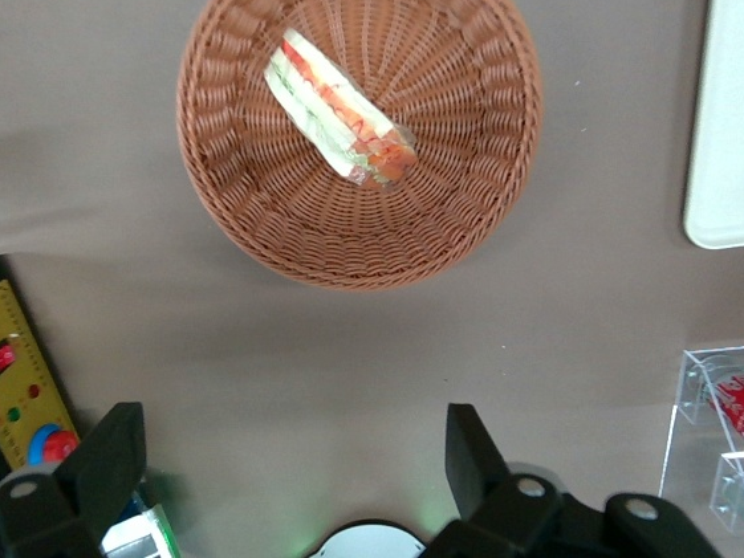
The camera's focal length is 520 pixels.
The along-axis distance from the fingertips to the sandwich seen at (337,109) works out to 9 in.
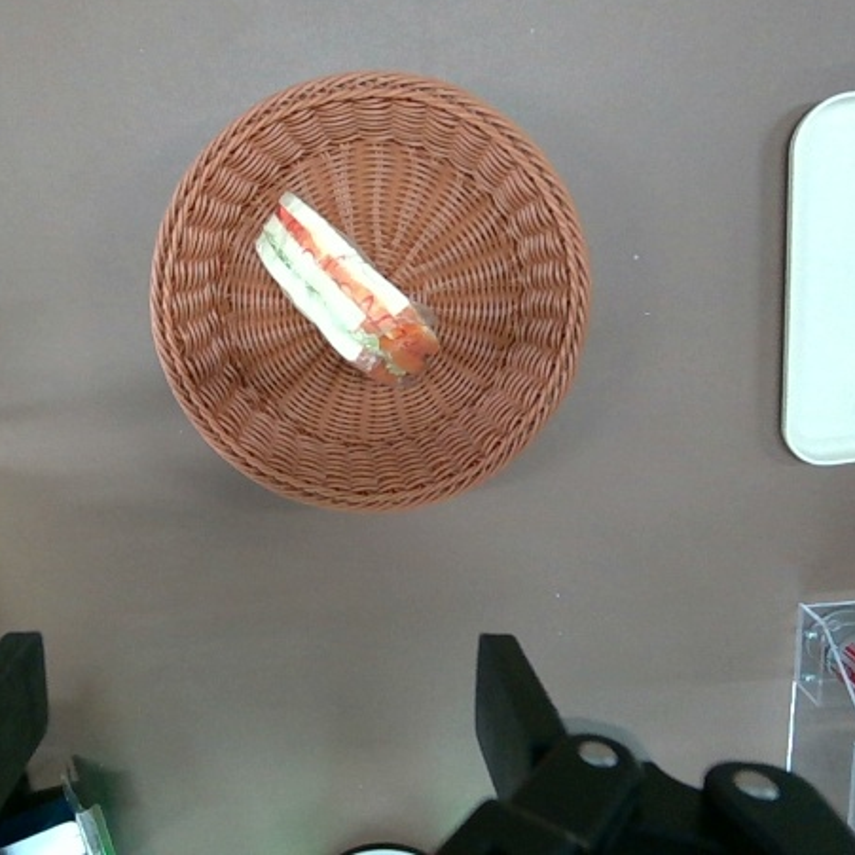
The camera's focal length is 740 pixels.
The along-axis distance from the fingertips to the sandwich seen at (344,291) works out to 11 in.
